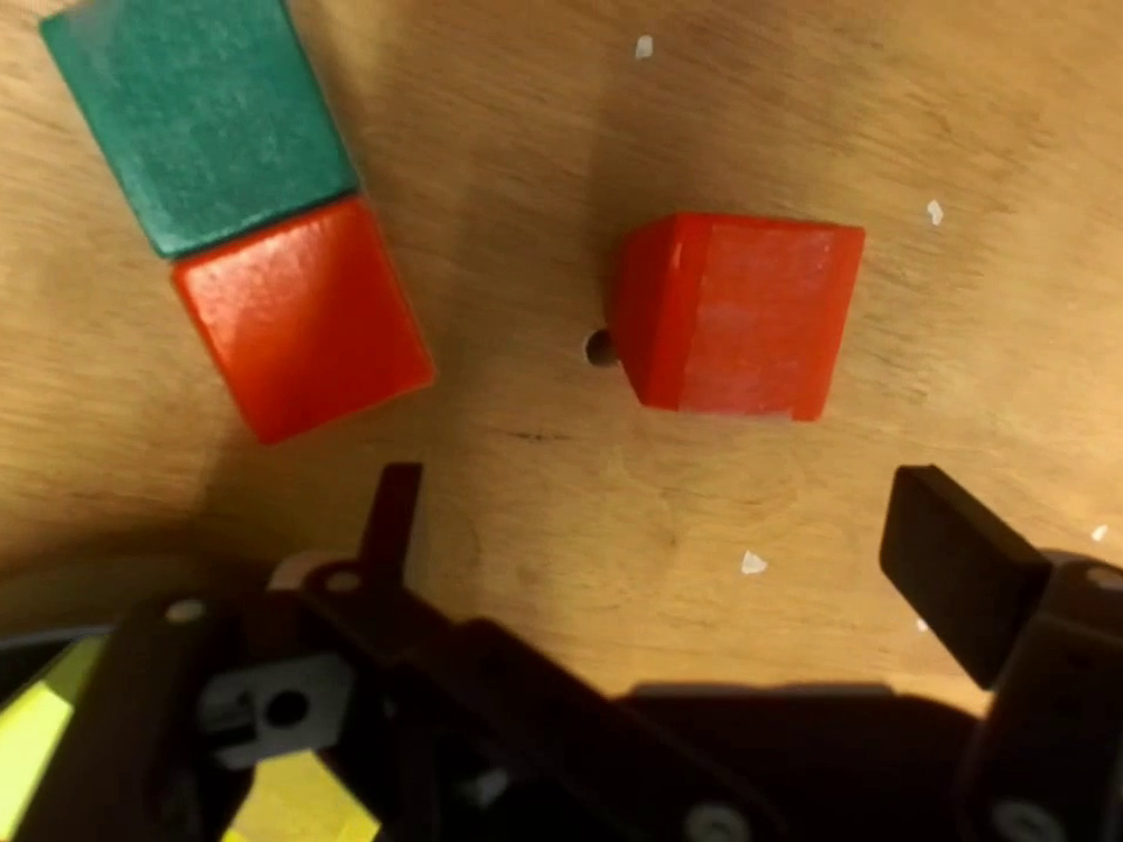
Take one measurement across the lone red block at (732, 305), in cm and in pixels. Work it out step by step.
Actual size ≈ 3.7 cm
Edge pixels: (722, 413), (741, 215)
Apparent size = √((741 − 722)² + (413 − 215)²) = 199 px
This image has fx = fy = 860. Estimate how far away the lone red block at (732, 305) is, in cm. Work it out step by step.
Distance from the camera = focal length × actual size / apparent size = 860 × 3.7 / 199 = 16.0 cm
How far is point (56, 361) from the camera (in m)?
0.176
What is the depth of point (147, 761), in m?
0.082
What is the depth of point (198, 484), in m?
0.191
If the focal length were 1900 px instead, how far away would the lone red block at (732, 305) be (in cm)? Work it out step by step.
Distance from the camera = focal length × actual size / apparent size = 1900 × 3.7 / 199 = 35.3 cm
